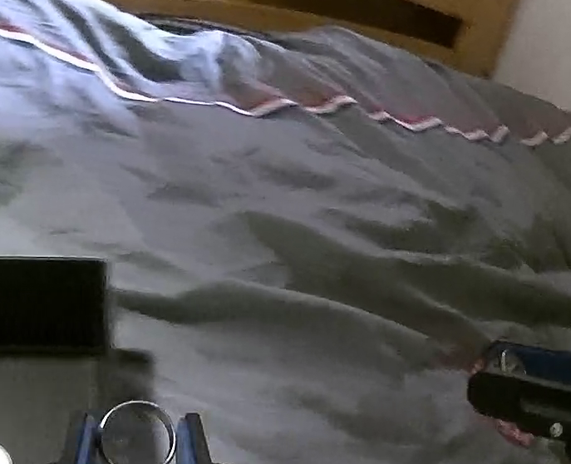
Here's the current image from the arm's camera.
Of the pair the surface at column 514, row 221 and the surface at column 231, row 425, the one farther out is the surface at column 514, row 221.
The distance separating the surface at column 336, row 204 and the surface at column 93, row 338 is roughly 22.2 cm.
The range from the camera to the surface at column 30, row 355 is 23.7 cm.
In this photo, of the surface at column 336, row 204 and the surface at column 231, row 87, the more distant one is the surface at column 231, row 87.
